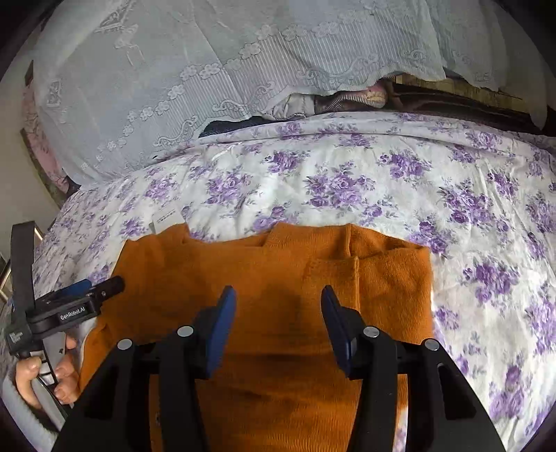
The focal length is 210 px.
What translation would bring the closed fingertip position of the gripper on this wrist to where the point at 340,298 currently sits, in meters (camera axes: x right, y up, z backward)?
(0.039, -0.005, -0.005)

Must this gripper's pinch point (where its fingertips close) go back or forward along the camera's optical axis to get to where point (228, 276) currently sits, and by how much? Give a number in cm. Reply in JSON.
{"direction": "forward", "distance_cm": 3.8}

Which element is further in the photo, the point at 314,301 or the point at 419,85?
the point at 419,85

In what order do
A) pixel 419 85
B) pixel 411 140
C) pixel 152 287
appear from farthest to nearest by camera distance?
pixel 419 85 → pixel 411 140 → pixel 152 287

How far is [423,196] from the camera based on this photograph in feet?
0.62

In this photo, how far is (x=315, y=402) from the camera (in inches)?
3.60

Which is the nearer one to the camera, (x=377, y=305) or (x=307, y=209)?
(x=377, y=305)

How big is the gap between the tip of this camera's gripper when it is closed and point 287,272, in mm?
34

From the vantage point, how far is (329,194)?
0.23 meters

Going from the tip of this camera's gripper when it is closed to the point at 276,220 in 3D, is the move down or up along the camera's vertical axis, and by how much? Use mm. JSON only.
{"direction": "up", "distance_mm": 53}

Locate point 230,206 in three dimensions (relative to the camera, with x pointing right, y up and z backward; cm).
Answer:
(-6.4, 3.9, -27.3)

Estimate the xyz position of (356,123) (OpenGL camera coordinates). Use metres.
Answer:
(0.107, 0.158, -0.258)

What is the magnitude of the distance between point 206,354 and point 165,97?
1.976ft

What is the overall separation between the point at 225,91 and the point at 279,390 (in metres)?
0.55

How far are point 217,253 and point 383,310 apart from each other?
14.4cm

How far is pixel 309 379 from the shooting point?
0.10 meters

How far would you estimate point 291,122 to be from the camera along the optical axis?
0.31 meters

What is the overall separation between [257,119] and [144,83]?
35.0cm

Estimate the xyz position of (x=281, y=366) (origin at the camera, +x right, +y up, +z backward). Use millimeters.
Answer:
(1, -78, -112)

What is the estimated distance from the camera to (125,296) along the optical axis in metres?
0.18

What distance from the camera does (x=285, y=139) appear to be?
305 mm

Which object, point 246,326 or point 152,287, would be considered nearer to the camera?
point 246,326

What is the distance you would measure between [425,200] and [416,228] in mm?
41

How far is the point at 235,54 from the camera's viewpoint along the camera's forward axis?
0.34m

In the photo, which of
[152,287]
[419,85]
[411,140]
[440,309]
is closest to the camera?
[440,309]

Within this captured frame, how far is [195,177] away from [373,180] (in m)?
0.28

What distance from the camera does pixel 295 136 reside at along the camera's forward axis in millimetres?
304
